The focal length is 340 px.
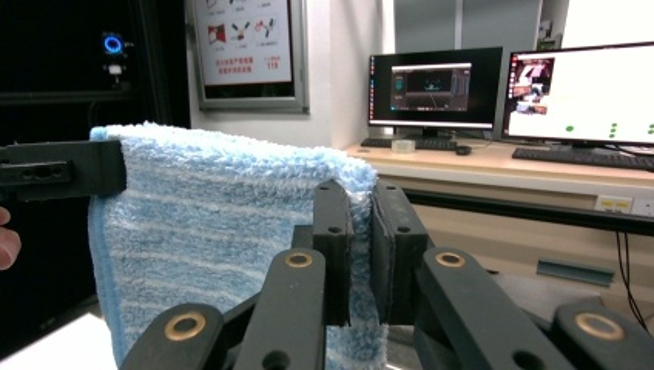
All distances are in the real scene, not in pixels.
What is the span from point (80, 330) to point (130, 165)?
63.2cm

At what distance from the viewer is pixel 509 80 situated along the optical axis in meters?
1.400

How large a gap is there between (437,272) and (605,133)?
62.76 inches

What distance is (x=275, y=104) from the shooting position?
58.87 inches

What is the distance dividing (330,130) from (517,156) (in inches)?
29.18

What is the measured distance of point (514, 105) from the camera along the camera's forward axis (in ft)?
4.641

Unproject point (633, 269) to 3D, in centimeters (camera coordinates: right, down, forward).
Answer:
(97.9, 27.0, 106.3)

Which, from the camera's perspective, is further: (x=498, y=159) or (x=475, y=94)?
(x=475, y=94)

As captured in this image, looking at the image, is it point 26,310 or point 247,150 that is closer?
point 247,150

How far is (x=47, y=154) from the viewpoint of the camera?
14.1 centimetres

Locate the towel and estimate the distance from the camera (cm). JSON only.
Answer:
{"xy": [224, 232], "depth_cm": 12.8}

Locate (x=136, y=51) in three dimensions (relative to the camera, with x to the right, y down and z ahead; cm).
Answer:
(-79.2, -55.5, 138.9)

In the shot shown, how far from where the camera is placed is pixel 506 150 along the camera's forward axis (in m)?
1.423

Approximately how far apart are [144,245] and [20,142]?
143.9cm

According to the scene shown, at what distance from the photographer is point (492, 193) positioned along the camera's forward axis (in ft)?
3.889

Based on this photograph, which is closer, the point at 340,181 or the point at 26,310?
the point at 340,181

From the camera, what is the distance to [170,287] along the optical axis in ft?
0.451

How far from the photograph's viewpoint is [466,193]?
123.0 cm
